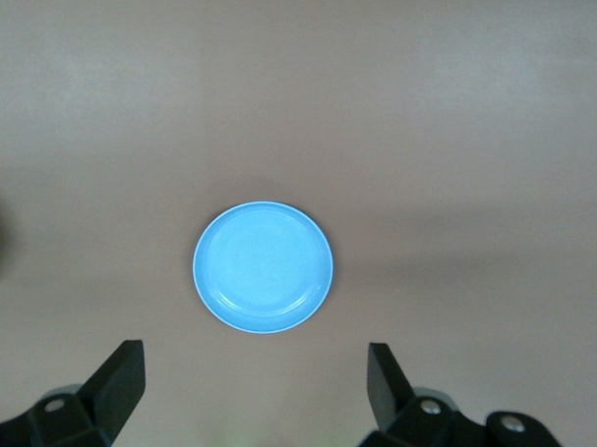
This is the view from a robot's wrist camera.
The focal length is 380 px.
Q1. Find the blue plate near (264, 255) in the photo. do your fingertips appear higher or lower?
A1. Lower.

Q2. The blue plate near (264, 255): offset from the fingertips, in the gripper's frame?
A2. Left by 0.6 inches / down by 1.8 inches / forward by 15.1 inches.

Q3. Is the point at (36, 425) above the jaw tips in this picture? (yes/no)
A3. No.

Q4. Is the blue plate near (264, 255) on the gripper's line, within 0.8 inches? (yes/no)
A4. No.

